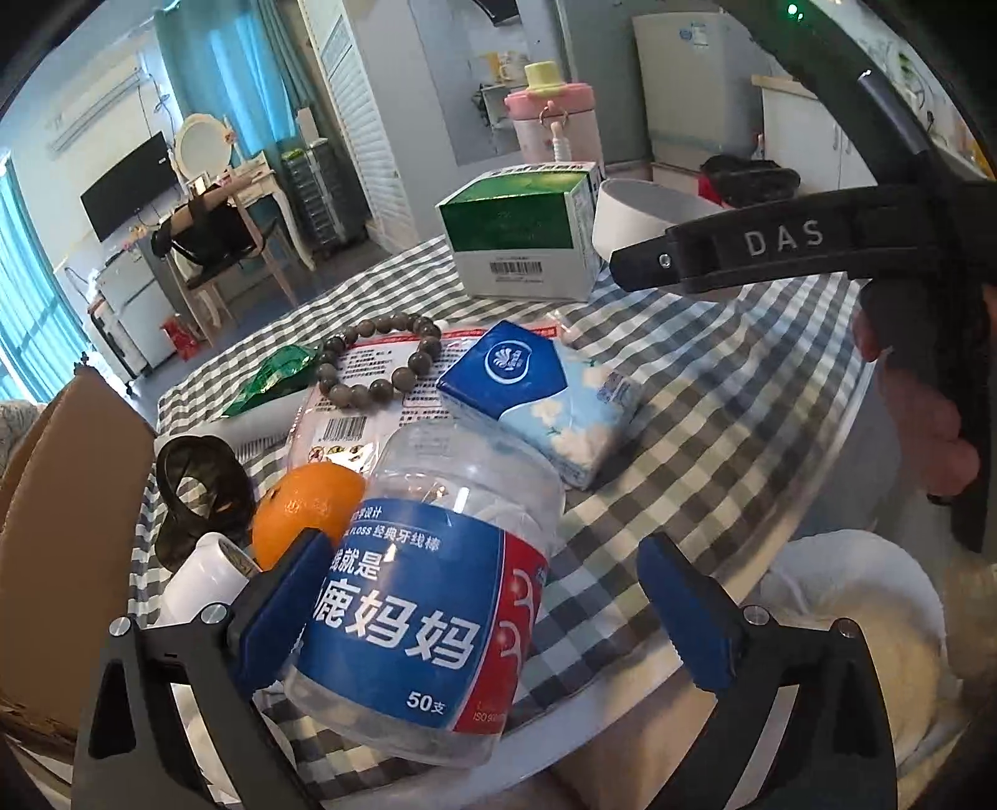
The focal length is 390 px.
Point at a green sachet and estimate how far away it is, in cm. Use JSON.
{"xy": [285, 372], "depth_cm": 21.4}
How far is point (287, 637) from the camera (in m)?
0.071
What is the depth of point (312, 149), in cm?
160.2
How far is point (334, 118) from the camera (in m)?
1.692
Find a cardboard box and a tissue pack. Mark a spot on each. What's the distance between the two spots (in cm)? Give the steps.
Cardboard box: at (517, 226), depth ≈ 20.9 cm
Tissue pack: at (566, 403), depth ≈ 14.6 cm
Gap across the image ≈ 11.2 cm
Depth gap = 20.9 − 14.6 = 6.3 cm
Total distance = √(gap across the image² + depth gap²) = √(11.2² + 6.3²) = 12.9 cm
